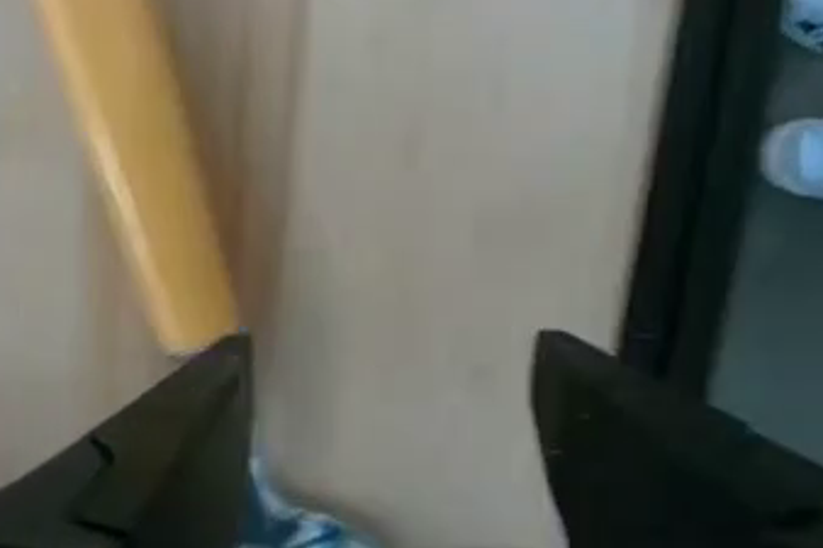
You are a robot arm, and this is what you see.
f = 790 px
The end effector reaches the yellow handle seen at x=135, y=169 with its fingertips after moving 39 mm left, 22 mm up and 21 mm forward.
